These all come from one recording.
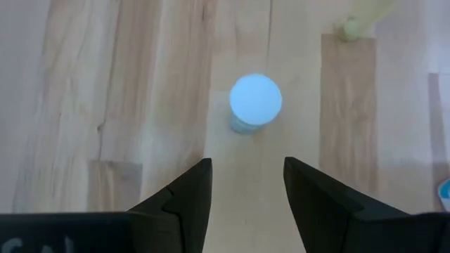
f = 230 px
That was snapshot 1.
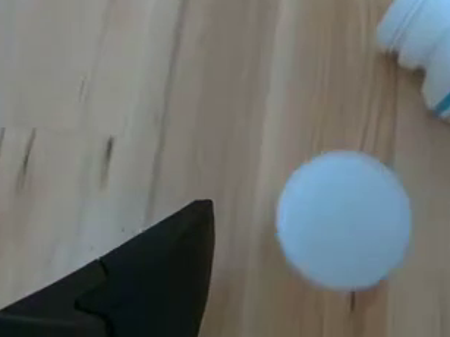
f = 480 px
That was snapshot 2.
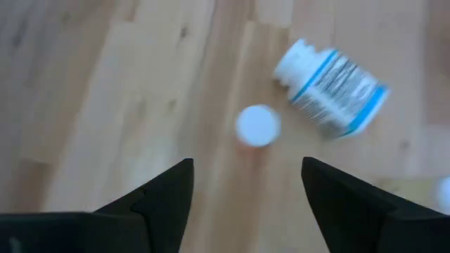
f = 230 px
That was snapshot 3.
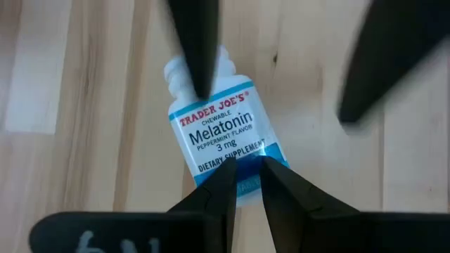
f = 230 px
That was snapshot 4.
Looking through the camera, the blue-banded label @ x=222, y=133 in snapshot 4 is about 11.1 centimetres away.
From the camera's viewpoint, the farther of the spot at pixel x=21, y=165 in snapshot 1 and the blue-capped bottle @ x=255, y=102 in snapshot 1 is the spot at pixel x=21, y=165 in snapshot 1.
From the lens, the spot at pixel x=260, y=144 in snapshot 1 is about 17.3 centimetres away.
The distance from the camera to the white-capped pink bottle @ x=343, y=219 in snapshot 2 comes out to 9.0 centimetres.
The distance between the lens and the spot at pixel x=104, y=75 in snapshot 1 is 17.4 centimetres.
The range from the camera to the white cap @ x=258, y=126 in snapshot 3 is 14.3 centimetres.
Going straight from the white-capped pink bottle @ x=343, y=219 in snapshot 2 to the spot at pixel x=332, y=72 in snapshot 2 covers 8.2 centimetres.
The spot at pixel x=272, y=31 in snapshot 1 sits 18.5 centimetres from the camera.
